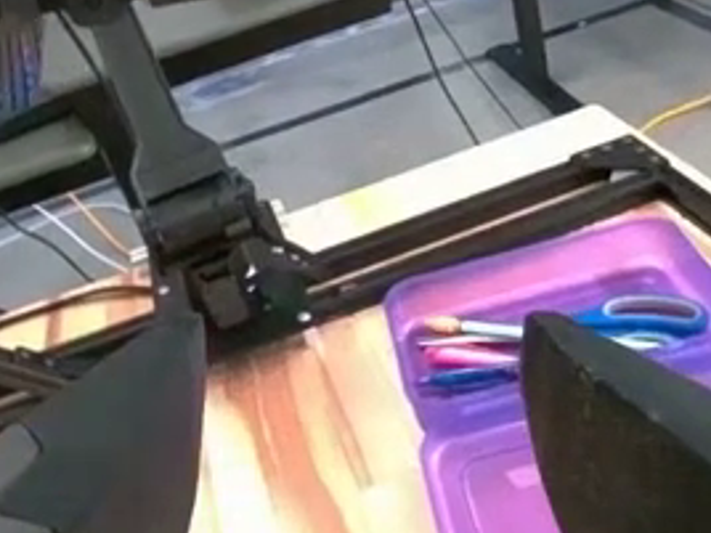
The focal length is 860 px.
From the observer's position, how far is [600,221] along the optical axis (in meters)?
0.707

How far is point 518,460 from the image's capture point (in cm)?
53.6

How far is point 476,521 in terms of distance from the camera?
51.0cm

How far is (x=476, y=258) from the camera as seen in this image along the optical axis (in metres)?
0.706

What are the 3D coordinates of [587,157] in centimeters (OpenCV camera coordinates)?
(20.2, -9.7, 76.4)

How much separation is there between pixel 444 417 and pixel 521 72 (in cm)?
252.8

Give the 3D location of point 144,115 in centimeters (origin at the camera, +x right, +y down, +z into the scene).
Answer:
(-15.7, -11.2, 62.2)

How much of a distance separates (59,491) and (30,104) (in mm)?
1057

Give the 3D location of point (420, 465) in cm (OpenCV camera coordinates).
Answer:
(4.0, 12.4, 55.6)

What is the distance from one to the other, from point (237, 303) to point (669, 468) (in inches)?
23.68

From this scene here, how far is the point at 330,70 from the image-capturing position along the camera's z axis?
335.0 centimetres

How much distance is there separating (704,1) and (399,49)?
3.650 feet

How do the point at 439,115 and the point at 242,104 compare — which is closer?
the point at 439,115

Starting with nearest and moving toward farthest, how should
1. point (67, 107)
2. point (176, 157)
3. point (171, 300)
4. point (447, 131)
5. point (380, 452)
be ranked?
point (380, 452)
point (176, 157)
point (171, 300)
point (67, 107)
point (447, 131)

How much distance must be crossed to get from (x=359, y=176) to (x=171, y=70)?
1645mm

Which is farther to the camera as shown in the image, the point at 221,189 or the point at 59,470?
the point at 221,189

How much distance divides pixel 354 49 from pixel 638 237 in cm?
297.0

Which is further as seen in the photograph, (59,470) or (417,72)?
(417,72)

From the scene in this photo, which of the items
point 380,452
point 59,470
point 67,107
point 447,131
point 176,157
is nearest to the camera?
point 59,470

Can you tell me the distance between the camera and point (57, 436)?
0.070 m

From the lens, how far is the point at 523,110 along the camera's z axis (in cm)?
270.9

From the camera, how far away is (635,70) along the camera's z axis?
2.780 m

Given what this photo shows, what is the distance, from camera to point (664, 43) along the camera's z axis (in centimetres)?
289.9
